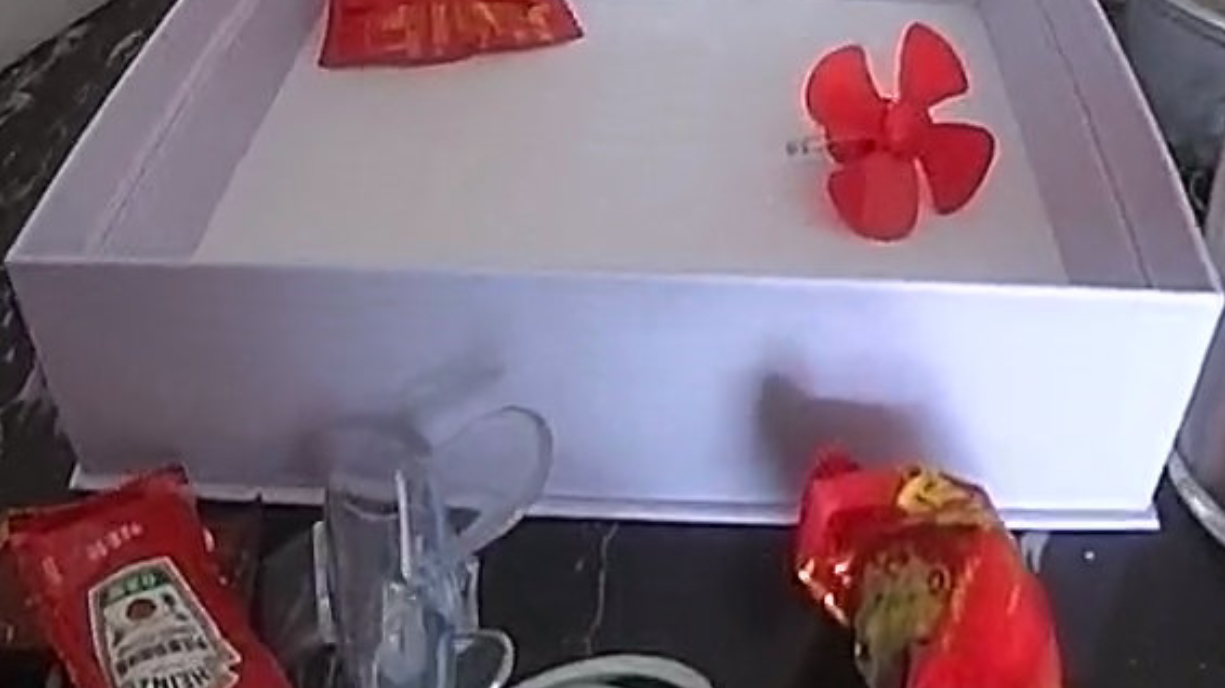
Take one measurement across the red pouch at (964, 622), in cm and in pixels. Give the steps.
Actual span ≈ 3.2 cm
Endpoints: (870, 685), (1033, 577)
Span in pixels = √((1033 − 870)² + (685 − 577)²) = 196 px
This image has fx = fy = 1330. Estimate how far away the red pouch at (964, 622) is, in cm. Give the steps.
Depth = focal length × actual span / span in pixels = 1330 × 3.2 / 196 = 21.7 cm
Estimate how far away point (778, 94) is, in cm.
37.3
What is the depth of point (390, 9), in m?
0.360
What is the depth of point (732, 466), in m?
0.249
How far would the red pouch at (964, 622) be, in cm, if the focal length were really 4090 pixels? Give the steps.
Depth = focal length × actual span / span in pixels = 4090 × 3.2 / 196 = 66.8 cm
